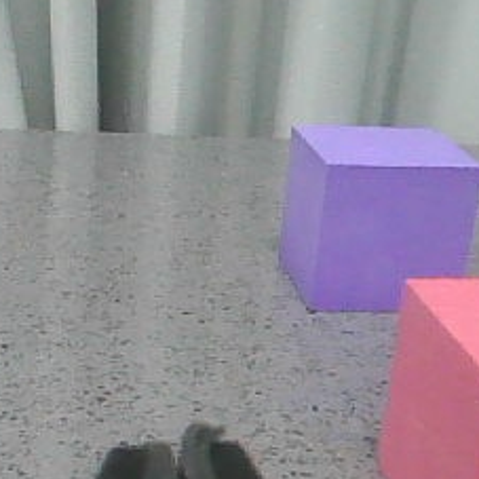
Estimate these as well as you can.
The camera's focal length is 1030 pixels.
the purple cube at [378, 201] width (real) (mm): 81
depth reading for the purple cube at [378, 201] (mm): 387
